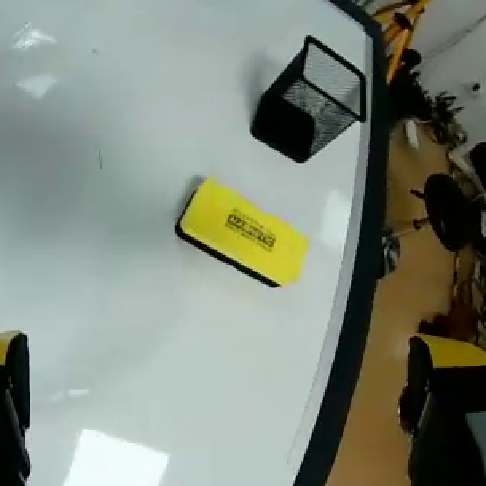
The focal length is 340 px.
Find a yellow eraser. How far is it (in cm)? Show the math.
Position in the image: (250, 239)
Endpoints: (229, 264), (260, 210)
Span in the image = √((260 − 229)² + (264 − 210)²) = 62 px
Real span ≈ 5.3 cm
Depth = focal length × real span ÷ span in the image = 340 × 5.3 ÷ 62 = 29.1 cm
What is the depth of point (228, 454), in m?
0.218
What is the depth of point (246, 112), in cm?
35.9
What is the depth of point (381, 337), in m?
1.298
